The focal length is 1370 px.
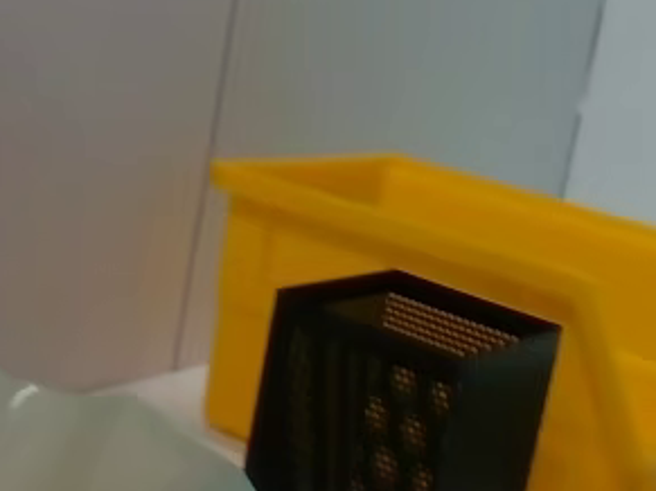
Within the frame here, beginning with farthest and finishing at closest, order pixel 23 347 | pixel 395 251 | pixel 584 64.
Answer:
pixel 584 64, pixel 23 347, pixel 395 251

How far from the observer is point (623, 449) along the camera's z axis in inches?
19.30

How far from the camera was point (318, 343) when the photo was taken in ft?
1.417

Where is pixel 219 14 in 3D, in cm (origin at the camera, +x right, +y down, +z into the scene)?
(-5.1, -10.9, 64.7)

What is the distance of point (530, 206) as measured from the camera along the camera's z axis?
650 mm

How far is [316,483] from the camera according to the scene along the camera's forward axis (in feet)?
1.427

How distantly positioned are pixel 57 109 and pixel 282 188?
0.102 metres

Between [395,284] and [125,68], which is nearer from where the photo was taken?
[395,284]

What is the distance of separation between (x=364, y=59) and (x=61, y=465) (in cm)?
34.6

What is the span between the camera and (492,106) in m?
0.889

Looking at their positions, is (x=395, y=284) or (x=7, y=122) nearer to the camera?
(x=395, y=284)

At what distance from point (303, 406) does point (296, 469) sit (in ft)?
0.066

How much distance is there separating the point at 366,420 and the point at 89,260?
0.777ft

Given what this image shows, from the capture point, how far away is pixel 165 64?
62.7 cm

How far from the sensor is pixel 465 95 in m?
0.854

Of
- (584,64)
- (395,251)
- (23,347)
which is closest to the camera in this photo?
(395,251)

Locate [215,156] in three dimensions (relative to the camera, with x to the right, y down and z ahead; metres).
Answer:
(-0.055, -0.044, 0.673)

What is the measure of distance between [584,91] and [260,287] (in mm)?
478

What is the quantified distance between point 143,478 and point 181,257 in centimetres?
22.4

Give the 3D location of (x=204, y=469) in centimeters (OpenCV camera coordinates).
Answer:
(-3.9, 7.2, 44.7)

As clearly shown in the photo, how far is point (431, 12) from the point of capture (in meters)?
0.796

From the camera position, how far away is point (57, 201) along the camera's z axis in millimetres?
598

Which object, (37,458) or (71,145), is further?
(71,145)
